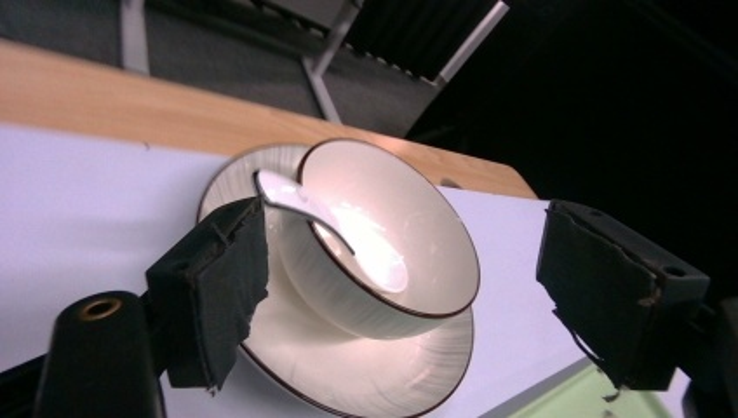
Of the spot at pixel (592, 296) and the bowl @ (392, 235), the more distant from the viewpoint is the bowl @ (392, 235).
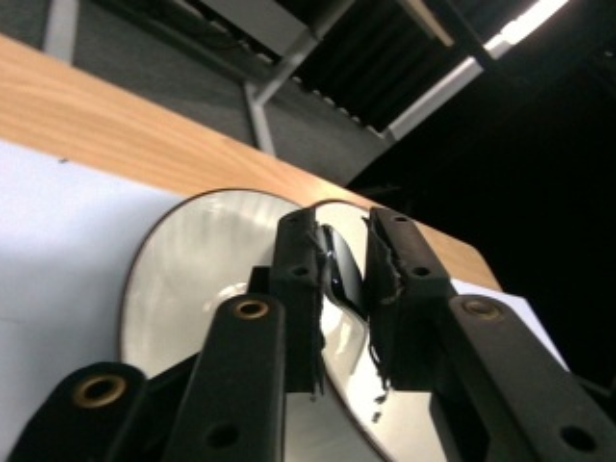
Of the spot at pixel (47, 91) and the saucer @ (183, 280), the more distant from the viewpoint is the spot at pixel (47, 91).
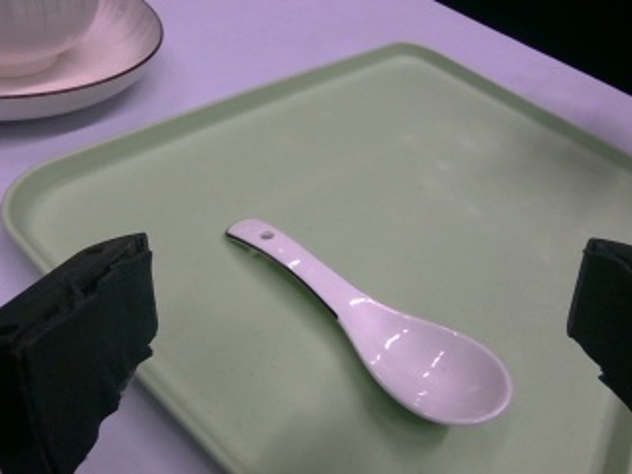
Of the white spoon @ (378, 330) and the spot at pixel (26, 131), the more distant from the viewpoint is the spot at pixel (26, 131).
